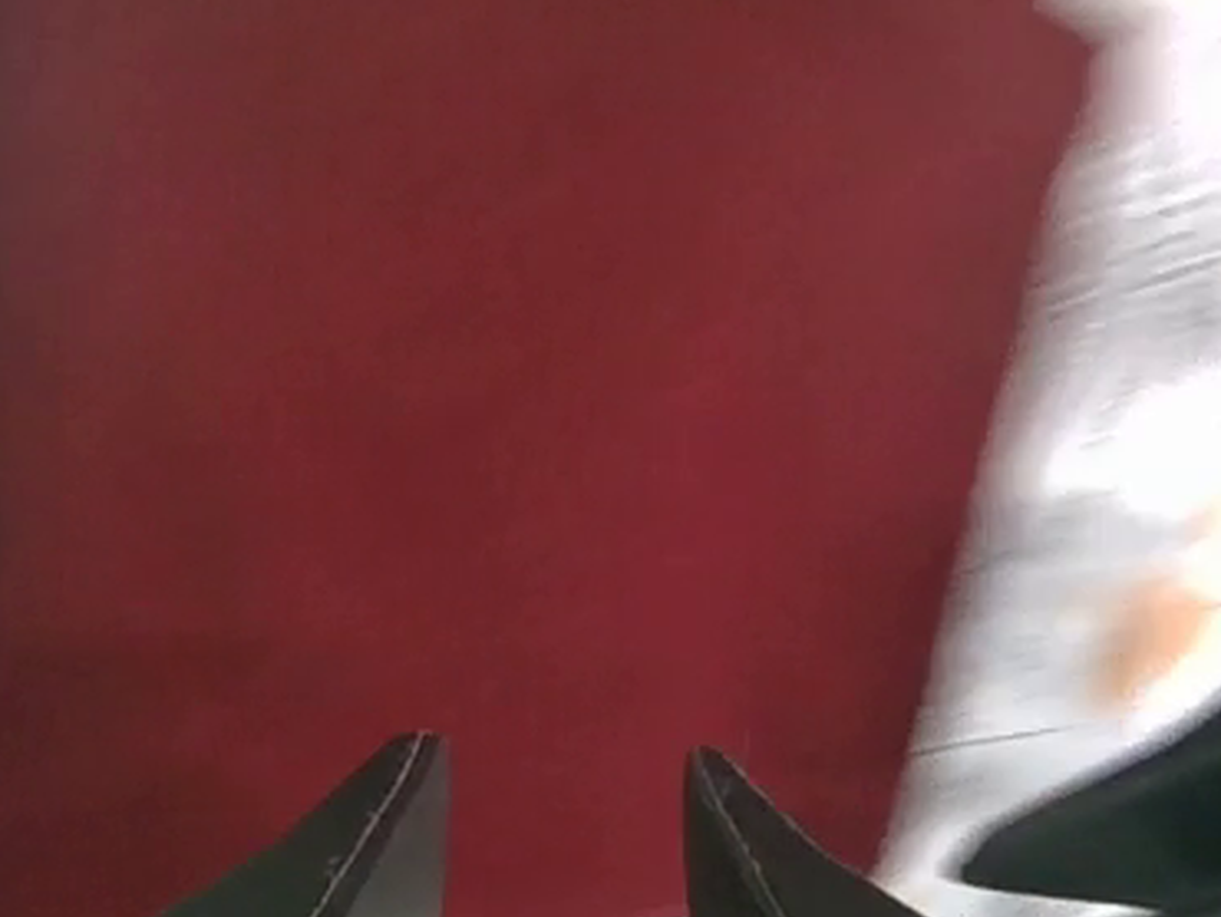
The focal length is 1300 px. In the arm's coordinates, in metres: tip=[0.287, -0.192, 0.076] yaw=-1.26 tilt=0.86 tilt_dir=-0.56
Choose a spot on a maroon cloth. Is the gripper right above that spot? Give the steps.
Maroon cloth: at (476, 239)
Going straight down, the gripper lands at: (311, 636)
Gap right in the image ≈ 0.029 m
Gap up in the image ≈ 0.054 m
Image right, in the arm's axes = (cos(yaw), sin(yaw)) = (cos(-1.26), sin(-1.26)) = (0.306, -0.952)
Image up, in the arm's axes = (-sin(yaw), cos(yaw)) = (0.952, 0.306)
Move = gap right · image right + gap up · image up = 0.029 · (0.306, -0.952) + 0.054 · (0.952, 0.306) = (0.060, -0.011) m
Target = tip + move = (0.287, -0.192) + (0.060, -0.011) = (0.347, -0.203) m
Distance to move = √(0.060² + (-0.011)²) = 0.061 m
Lined up (within 0.02 m)? 0.061 ≥ 0.02, so no
